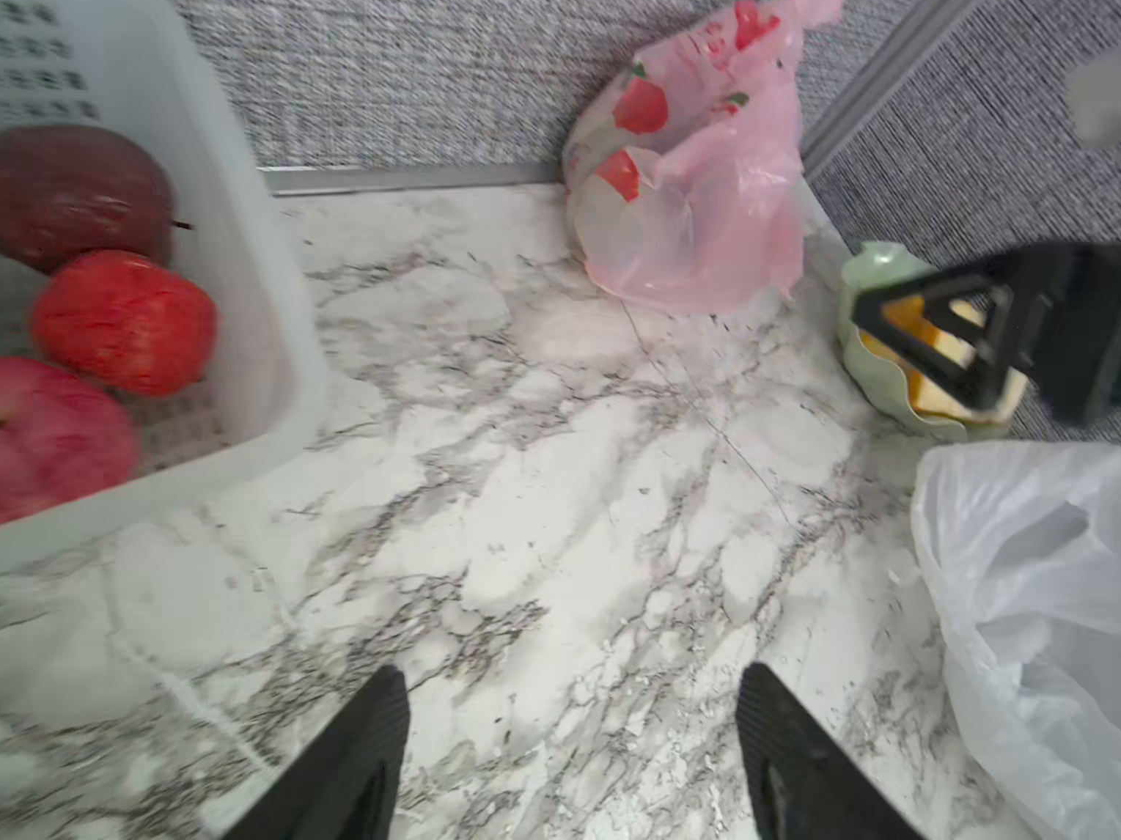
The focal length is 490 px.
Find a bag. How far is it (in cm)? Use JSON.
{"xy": [683, 166], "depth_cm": 36.0}
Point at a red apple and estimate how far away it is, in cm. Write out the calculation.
Location: (121, 319)
Edges: (100, 380), (151, 262)
Size in the image = √((151 - 100)² + (380 - 262)²) = 129 px
Physical size ≈ 5.5 cm
Depth = focal length × physical size / size in the image = 490 × 5.5 / 129 = 20.9 cm
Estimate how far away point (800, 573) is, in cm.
39.4
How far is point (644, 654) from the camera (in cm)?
32.1
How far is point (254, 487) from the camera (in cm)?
27.2
